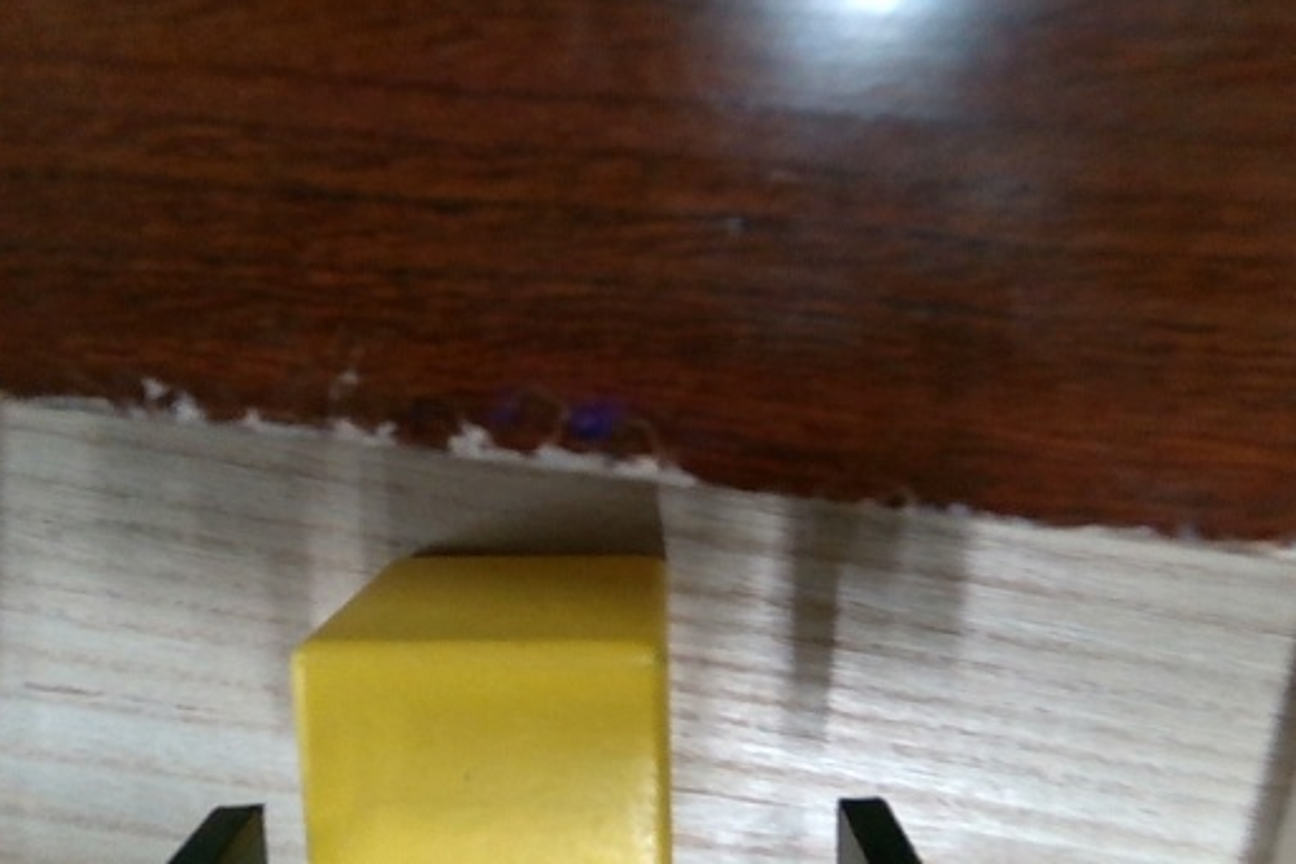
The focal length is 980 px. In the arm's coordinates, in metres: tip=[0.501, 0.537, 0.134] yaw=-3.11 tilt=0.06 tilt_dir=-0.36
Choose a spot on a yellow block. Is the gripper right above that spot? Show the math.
Yellow block: pixel (486, 769)
Where the gripper would land: (553, 819)
Gap right in the image ≈ -0.004 m
Gap up in the image ≈ 0.022 m
Image right, in the arm's axes = (cos(yaw), sin(yaw)) = (cos(-3.11), sin(-3.11)) = (-1.000, -0.032)
Image up, in the arm's axes = (-sin(yaw), cos(yaw)) = (0.032, -1.000)
Move = gap right × image right + gap up × image up = -0.004 × (-1.000, -0.032) + 0.022 × (0.032, -1.000) = (0.005, -0.022) m
New position = tip + move = (0.501, 0.537) + (0.005, -0.022) = (0.506, 0.515) m
Distance to move = √(0.005² + (-0.022)²) = 0.023 m
Lined up (within 0.02 m)? 0.023 ≥ 0.02, so no
